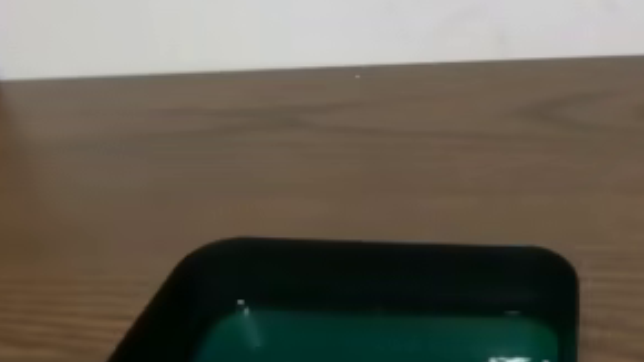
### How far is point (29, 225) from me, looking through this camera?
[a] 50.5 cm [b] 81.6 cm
a

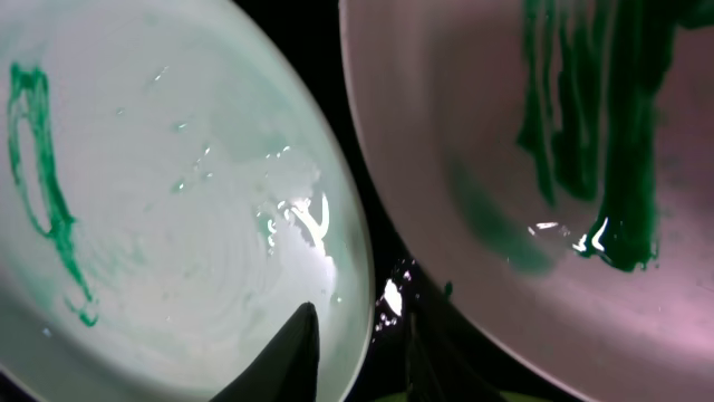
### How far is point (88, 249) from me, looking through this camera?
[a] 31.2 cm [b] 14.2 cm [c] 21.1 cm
b

